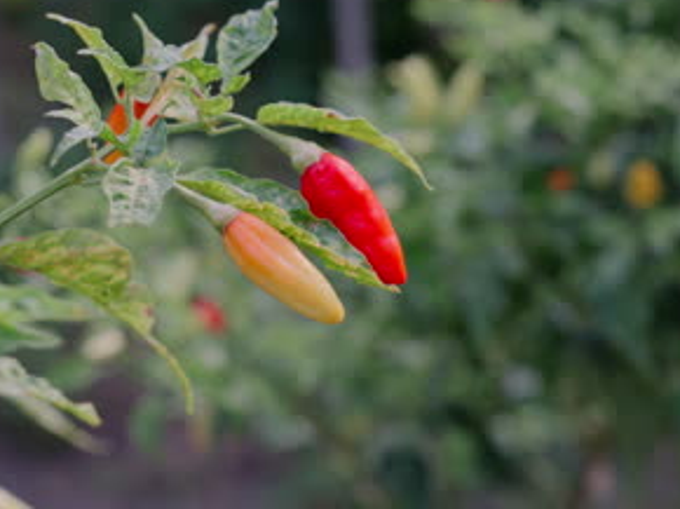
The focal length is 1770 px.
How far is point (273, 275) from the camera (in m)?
0.444
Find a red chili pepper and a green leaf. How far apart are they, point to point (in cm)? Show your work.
Red chili pepper: at (355, 214), depth ≈ 45.6 cm
Green leaf: at (92, 280), depth ≈ 44.4 cm
Offset across the image ≈ 6.8 cm
Depth offset = 45.6 - 44.4 = 1.2 cm
Distance = sqrt(offset across the image^2 + depth offset^2) = sqrt(6.8^2 + 1.2^2) = 6.9 cm
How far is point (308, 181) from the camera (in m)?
0.461
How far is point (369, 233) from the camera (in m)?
0.457
